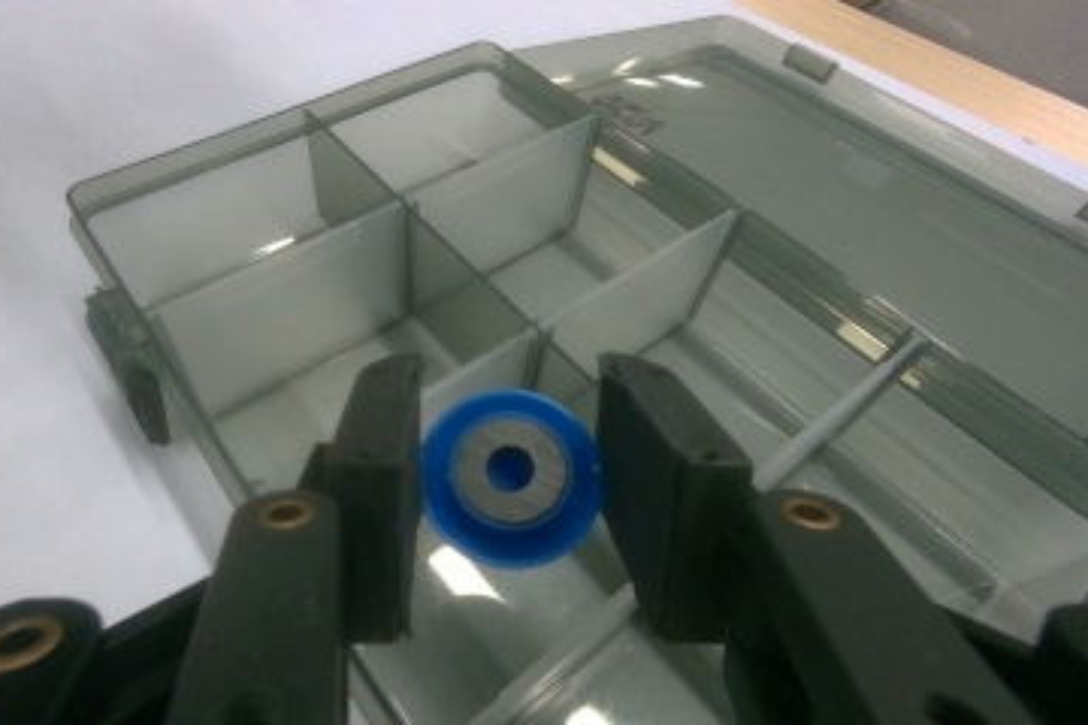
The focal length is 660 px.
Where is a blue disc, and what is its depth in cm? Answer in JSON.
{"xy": [509, 545], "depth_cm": 8.8}
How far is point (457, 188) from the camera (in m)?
0.17
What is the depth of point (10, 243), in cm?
19.9
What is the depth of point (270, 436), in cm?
16.3
